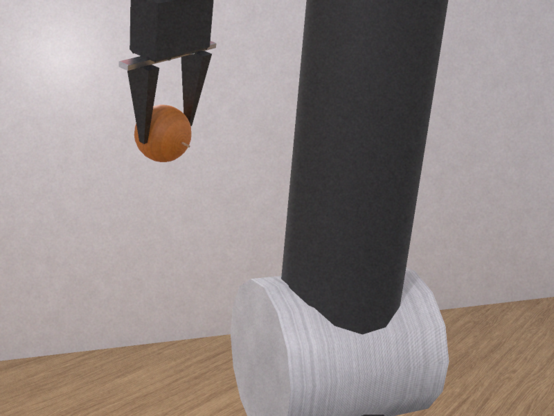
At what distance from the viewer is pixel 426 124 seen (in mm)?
319

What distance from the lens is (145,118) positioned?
2.164ft

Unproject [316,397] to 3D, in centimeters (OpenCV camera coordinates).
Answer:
(2.0, 9.4, 32.6)

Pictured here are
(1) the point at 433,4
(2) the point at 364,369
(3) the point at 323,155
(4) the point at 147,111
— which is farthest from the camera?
(4) the point at 147,111

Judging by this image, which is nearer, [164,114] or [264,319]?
[264,319]

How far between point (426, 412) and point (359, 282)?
2.349 m

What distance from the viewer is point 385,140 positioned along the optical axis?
304 millimetres

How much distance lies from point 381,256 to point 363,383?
6.7 centimetres

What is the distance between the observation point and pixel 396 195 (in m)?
0.317

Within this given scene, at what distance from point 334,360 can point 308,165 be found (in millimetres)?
99

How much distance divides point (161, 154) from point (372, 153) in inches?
16.66

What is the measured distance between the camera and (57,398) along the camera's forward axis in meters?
2.630

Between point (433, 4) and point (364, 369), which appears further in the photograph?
point (364, 369)

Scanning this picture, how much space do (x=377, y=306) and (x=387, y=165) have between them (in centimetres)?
7.6

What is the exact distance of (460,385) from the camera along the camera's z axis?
2.748 meters

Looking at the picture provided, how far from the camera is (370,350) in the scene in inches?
13.27

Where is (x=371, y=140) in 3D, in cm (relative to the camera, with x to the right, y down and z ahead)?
(4.4, -3.1, 30.3)

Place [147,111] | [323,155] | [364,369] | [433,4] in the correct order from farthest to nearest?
[147,111] > [364,369] > [323,155] > [433,4]

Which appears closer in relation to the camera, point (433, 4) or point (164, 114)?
point (433, 4)

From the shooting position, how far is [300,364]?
0.321 m

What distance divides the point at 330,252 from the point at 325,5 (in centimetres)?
11.7

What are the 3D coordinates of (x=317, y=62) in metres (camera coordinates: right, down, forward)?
(0.019, -0.068, 0.305)

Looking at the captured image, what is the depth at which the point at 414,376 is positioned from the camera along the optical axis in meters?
0.349
